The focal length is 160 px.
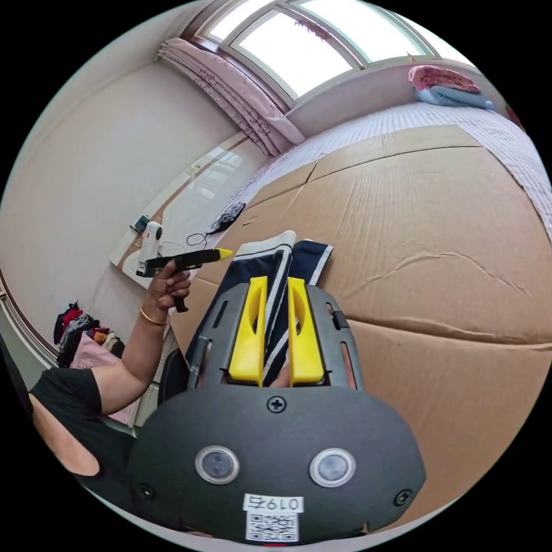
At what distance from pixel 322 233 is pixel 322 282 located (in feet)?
0.443

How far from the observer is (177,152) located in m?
1.164

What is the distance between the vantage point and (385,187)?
297 millimetres

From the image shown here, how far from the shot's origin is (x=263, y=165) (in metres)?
1.762

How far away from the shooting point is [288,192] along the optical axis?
2.190 ft

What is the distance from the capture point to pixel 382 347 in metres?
0.152

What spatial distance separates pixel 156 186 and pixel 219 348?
5.817ft

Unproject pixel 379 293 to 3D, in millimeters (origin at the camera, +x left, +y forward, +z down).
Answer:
(-139, 191, 18)

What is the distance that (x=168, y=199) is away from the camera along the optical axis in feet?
3.907

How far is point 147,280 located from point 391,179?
1662 millimetres

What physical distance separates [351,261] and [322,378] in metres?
0.231

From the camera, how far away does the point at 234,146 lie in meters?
1.512

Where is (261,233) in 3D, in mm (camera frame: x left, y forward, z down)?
(53, 565, -169)

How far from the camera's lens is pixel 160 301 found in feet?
0.949

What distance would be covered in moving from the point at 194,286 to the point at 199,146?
1.675 m

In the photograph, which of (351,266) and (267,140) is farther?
(267,140)

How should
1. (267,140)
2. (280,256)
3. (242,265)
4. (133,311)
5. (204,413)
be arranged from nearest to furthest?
(204,413) < (280,256) < (242,265) < (133,311) < (267,140)

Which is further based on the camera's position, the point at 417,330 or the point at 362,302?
the point at 362,302

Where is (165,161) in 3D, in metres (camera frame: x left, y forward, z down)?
(1.102, 1.117, -1.179)

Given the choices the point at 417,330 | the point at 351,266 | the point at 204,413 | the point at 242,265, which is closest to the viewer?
the point at 204,413

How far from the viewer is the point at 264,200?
814 millimetres

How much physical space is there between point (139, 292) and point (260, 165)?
77.67 inches
